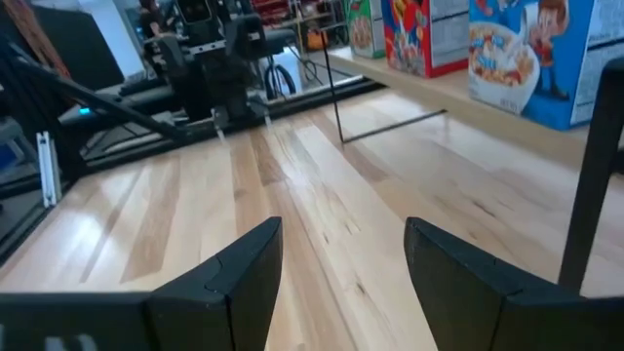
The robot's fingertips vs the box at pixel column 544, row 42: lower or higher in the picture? In the picture, the robot's fingertips appear lower than the box at pixel column 544, row 42.
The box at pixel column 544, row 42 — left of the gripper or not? no
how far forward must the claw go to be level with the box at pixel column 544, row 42 That'd be 5.5 cm.
